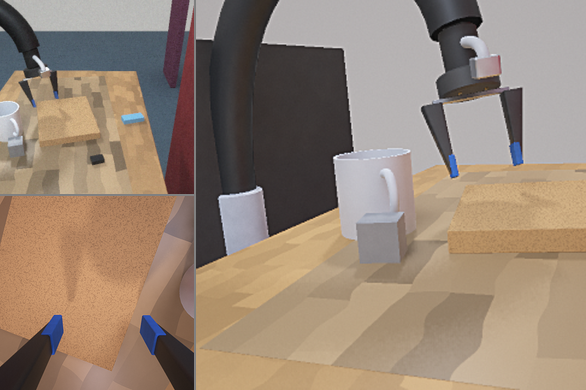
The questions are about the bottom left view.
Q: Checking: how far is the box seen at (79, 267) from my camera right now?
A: 0.143 meters
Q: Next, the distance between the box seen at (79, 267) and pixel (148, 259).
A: 0.081 meters
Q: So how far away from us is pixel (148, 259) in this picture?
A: 0.136 meters
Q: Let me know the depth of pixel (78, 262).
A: 0.143 meters
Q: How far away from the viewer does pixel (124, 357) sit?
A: 0.170 meters
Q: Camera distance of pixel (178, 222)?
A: 0.152 meters
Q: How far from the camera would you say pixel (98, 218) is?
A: 0.138 meters
